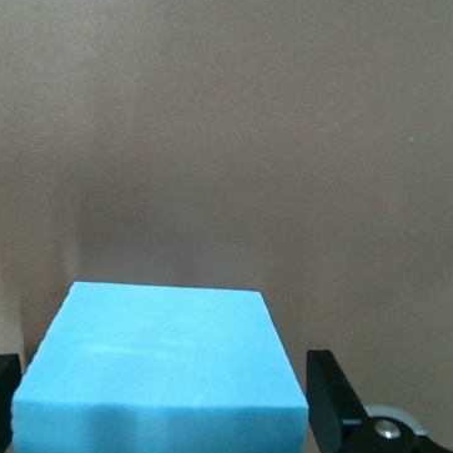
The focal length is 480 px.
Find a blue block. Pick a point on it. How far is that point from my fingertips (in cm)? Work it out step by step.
Where the fingertips would meet: pixel (164, 360), depth ≈ 16.4 cm
Blue block: pixel (152, 382), depth ≈ 10.5 cm
Ahead = object depth - fingertip depth = 10.5 - 16.4 = -5.9 cm
Right of the fingertips ≈ 0.1 cm
Down from the fingertips ≈ -1.7 cm
Total distance = √(ahead² + right² + down²) = √((-5.9)² + 0.1² + (-1.7)²) = 6.1 cm
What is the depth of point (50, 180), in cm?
14.8
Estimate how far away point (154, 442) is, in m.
0.099
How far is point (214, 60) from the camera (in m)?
0.143
